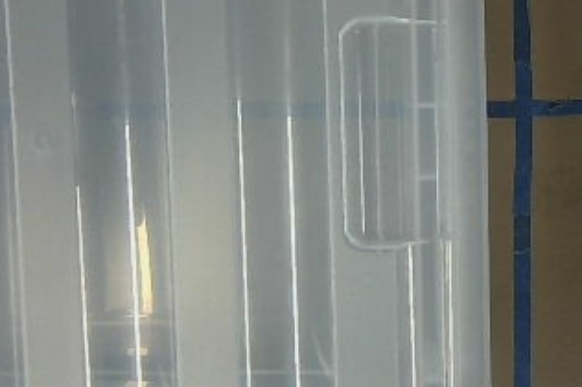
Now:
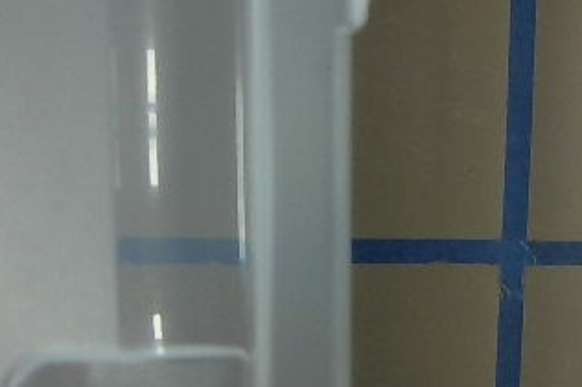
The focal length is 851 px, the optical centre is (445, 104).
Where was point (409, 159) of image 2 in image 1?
out of view
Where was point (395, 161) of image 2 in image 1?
out of view
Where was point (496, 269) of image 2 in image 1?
out of view
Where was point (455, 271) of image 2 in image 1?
out of view
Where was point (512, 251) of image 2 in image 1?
out of view
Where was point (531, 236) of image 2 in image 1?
out of view
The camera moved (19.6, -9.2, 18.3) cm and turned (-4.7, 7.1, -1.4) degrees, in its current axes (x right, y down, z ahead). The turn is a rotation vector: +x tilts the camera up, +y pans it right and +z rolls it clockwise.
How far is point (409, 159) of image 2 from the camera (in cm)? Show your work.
In image 1: out of view, so can't triangulate
Estimated depth: about 32.6 cm
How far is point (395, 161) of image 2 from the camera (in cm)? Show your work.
In image 1: out of view, so can't triangulate
Estimated depth: about 32.5 cm
